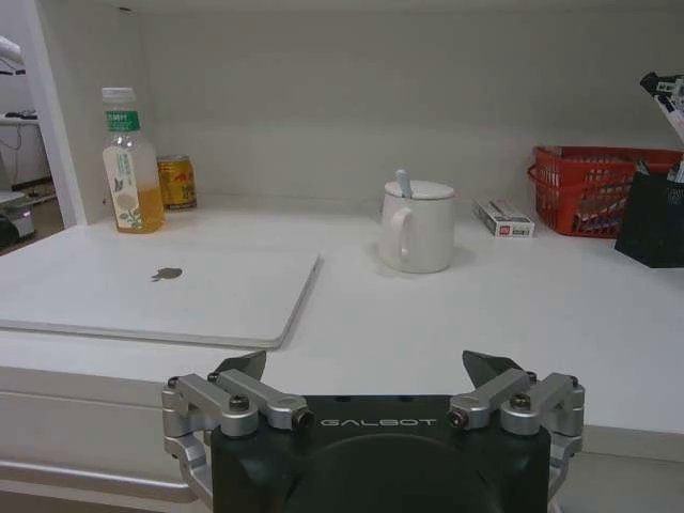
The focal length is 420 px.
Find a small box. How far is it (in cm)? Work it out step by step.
Location: (499, 216)
Endpoints: (479, 219), (528, 219)
Size in the image = 528 − 479 = 49 px
Physical size ≈ 7.8 cm
Depth = focal length × physical size ÷ size in the image = 420 × 7.8 ÷ 49 = 66.9 cm
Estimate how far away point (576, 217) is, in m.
0.621
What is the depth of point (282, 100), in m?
0.770
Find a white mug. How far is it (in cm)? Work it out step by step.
Location: (417, 237)
Endpoints: (413, 271), (423, 182)
Size in the image = √((423 − 413)² + (271 − 182)²) = 90 px
Physical size ≈ 10.8 cm
Depth = focal length × physical size ÷ size in the image = 420 × 10.8 ÷ 90 = 50.4 cm
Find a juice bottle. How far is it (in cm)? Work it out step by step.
Location: (129, 155)
Endpoints: (119, 87), (140, 232)
Size in the image = √((140 − 119)² + (232 − 87)²) = 147 px
Physical size ≈ 19.9 cm
Depth = focal length × physical size ÷ size in the image = 420 × 19.9 ÷ 147 = 56.9 cm
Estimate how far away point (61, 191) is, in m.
0.884
